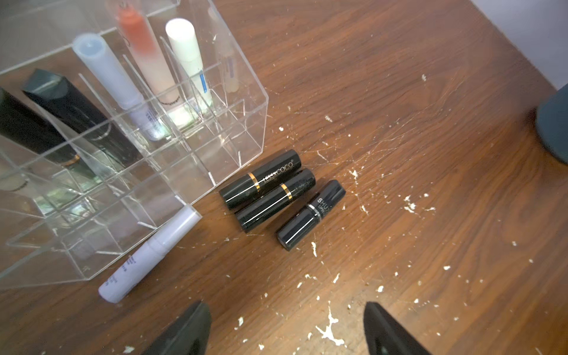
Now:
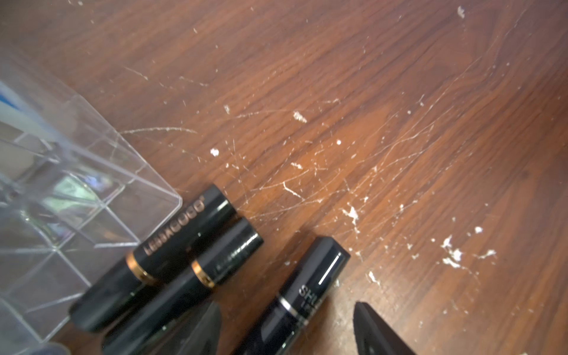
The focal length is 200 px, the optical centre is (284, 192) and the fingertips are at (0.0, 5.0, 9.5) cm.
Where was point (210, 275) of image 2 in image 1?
[290, 193]
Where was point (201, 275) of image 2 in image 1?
[287, 192]
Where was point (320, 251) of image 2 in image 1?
[331, 186]
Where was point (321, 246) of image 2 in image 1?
[331, 184]
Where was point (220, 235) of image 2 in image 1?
[295, 174]
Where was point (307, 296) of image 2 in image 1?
[322, 203]
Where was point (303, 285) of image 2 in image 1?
[321, 198]
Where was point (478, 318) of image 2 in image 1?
[422, 241]
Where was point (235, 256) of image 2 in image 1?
[303, 186]
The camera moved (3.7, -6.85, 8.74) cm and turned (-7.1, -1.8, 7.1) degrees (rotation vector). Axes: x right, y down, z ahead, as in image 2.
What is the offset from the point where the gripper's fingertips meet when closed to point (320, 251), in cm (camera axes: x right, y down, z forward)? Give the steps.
Same point in image 1: (331, 186)
Lens distortion: small
With the camera's turn undone = (331, 186) rotated by (7.1, 1.8, -7.1) degrees = (336, 155)
Shift in y = 155 - 251 = -96 px
Pixels from centre = 155 - 192 = -37 px
Depth = (focal length × move down - pixels from centre × move ahead) / shift = (200 × (-6.85) - (-37) × 8.74) / (-96) = (-1370 - (-323.38)) / (-96) = -1046.62 / (-96) = 10.9 cm
Right of the camera ≈ 2.0 cm
Down from the camera ≈ 3.0 cm
From the fingertips = (right, down, depth) - fingertips = (2.0, 3.0, 10.9) - (0.0, 5.0, 9.5) = (2.0, -2.0, 1.4) cm
Would the fingertips close on that exact spot? no
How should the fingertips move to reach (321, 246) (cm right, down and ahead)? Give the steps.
Same point in image 1: (331, 184)
Lens distortion: small
With the camera's turn undone = (331, 184) rotated by (7.1, 1.8, -7.1) degrees = (335, 153)
Shift in y = 153 - 246 = -93 px
Pixels from centre = 153 - 192 = -39 px
Depth = (focal length × move down - pixels from centre × move ahead) / shift = (200 × (-6.85) - (-39) × 8.74) / (-93) = (-1370 - (-340.86)) / (-93) = -1029.14 / (-93) = 11.1 cm
Right of the camera ≈ 2.0 cm
Down from the camera ≈ 2.8 cm
From the fingertips = (right, down, depth) - fingertips = (2.0, 2.8, 11.1) - (0.0, 5.0, 9.5) = (2.0, -2.2, 1.6) cm
Would the fingertips close on that exact spot? no
